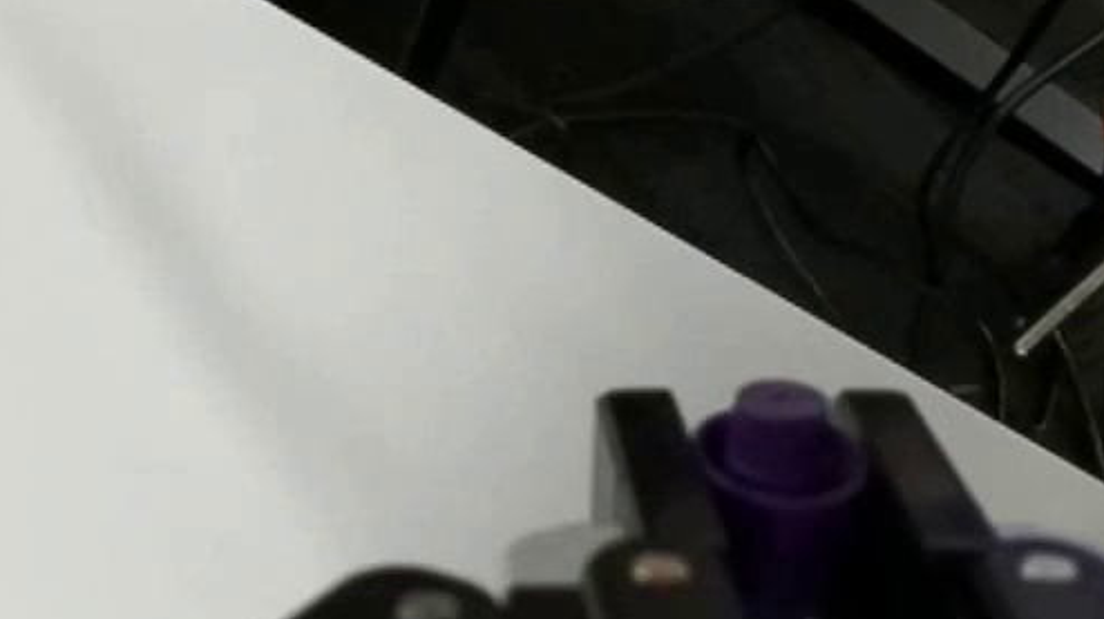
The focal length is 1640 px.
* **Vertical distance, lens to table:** 9 inches.
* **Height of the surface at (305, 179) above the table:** 0 inches.
